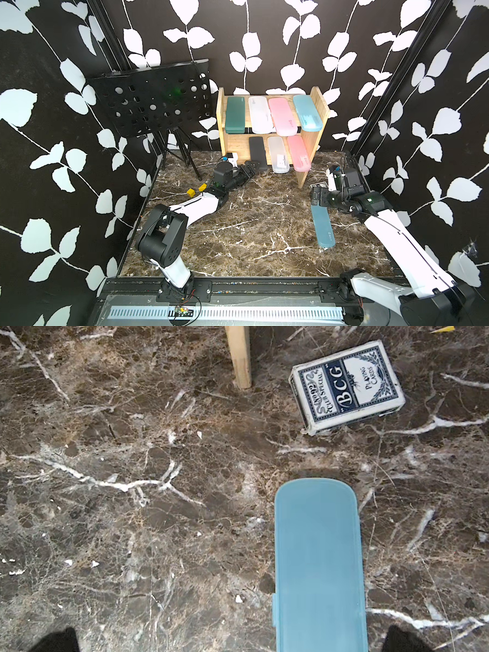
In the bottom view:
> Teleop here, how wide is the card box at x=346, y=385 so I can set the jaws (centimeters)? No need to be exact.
About 9 centimeters, judging by the image.
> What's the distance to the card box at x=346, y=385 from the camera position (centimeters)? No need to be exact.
That's 31 centimeters.
